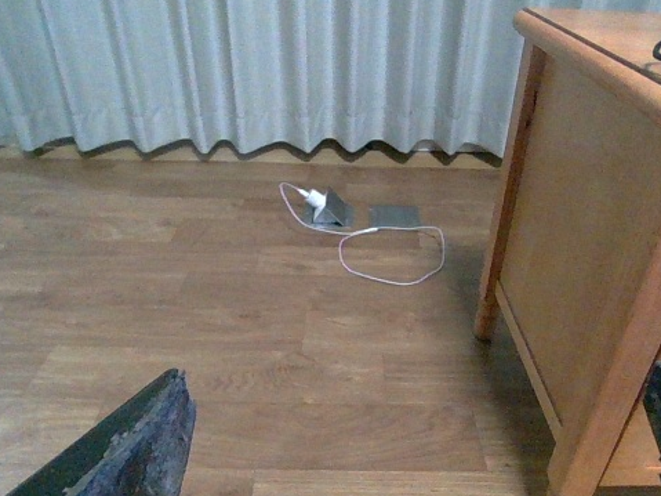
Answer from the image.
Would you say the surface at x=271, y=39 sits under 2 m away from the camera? Yes
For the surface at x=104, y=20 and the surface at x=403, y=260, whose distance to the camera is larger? surface at x=104, y=20
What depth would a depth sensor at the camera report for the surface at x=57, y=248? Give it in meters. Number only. 1.20
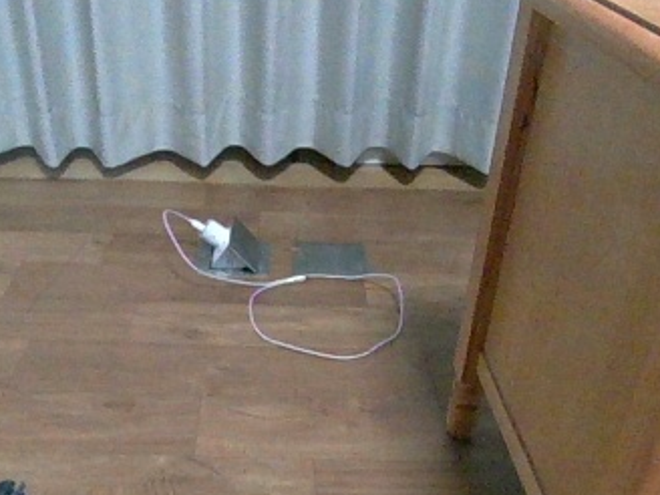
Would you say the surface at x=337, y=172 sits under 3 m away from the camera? Yes
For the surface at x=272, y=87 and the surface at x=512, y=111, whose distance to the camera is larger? surface at x=272, y=87
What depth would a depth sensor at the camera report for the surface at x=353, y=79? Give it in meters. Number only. 1.60
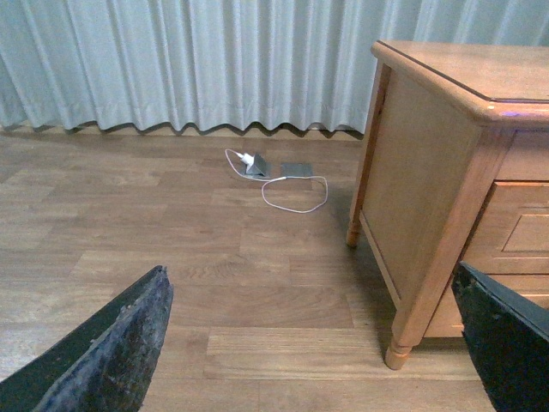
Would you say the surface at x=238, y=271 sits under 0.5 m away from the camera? No
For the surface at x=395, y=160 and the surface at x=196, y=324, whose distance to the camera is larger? surface at x=196, y=324
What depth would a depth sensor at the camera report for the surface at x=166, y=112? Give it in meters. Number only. 1.56
